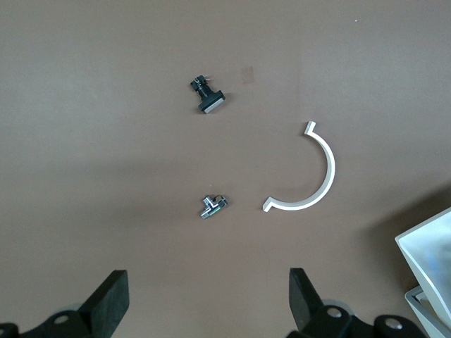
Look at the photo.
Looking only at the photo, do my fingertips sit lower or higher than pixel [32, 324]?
higher
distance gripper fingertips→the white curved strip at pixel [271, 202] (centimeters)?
39.2cm
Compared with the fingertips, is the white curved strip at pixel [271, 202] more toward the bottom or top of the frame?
top
